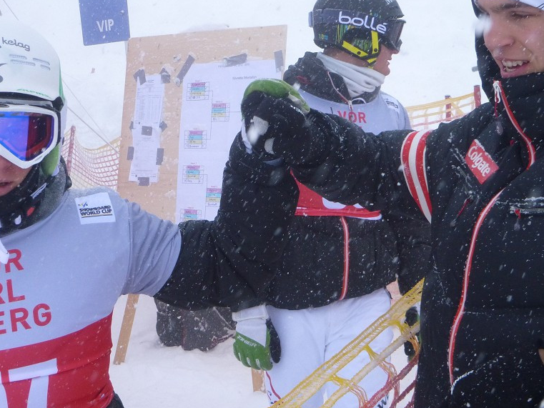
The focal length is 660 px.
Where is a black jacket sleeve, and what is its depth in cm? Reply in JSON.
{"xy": [235, 237], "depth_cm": 108.9}
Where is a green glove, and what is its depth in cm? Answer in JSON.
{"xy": [279, 123], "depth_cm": 102.8}
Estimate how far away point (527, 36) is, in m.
0.913
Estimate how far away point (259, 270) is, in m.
1.114
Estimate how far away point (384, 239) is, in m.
1.410
